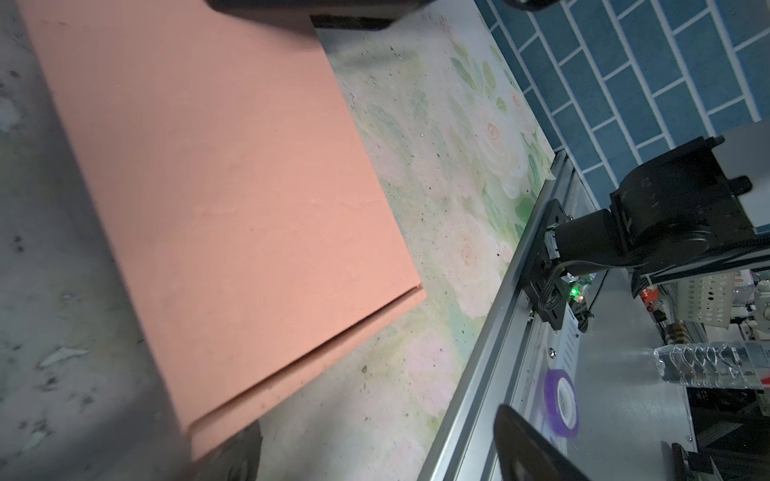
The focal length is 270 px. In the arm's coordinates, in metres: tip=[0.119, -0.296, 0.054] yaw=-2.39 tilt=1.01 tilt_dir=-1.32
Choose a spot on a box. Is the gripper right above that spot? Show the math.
Box: pixel (266, 264)
Spot straight below the gripper: (312, 408)
Offset right in the picture ≈ -0.041 m
Offset up in the picture ≈ 0.047 m
Picture right, in the arm's axes = (cos(yaw), sin(yaw)) = (cos(-2.39), sin(-2.39)) = (-0.731, -0.683)
Picture up, in the arm's axes = (-sin(yaw), cos(yaw)) = (0.683, -0.731)
Move = offset right * picture right + offset up * picture up = -0.041 * (-0.731, -0.683) + 0.047 * (0.683, -0.731) = (0.062, -0.006) m
Goal = tip + move = (0.119, -0.296) + (0.062, -0.006) = (0.181, -0.302) m
Distance to move = sqrt(0.062^2 + (-0.006)^2) = 0.062 m
Lined up (within 0.02 m)? 0.062 >= 0.02, so no
